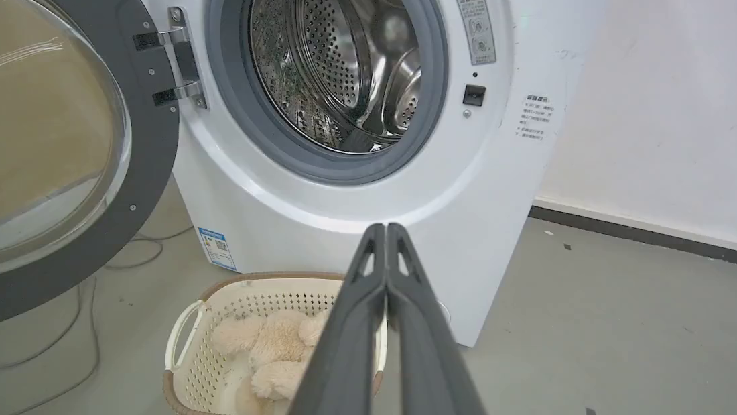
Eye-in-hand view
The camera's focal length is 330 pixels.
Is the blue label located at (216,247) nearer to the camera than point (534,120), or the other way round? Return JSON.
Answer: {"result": "point (534,120)"}
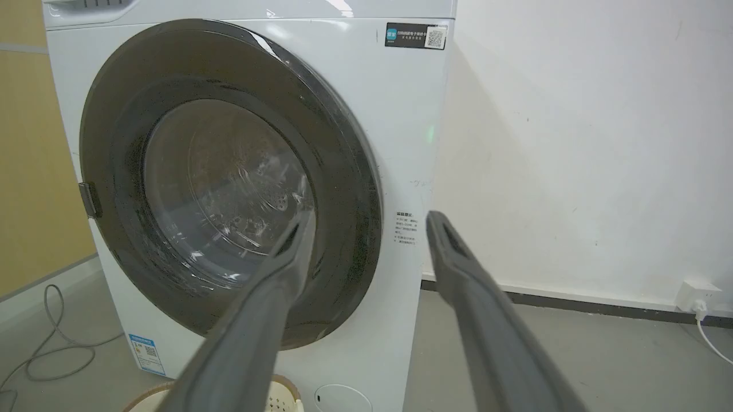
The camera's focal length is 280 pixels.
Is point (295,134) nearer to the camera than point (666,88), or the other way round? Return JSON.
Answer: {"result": "point (295,134)"}
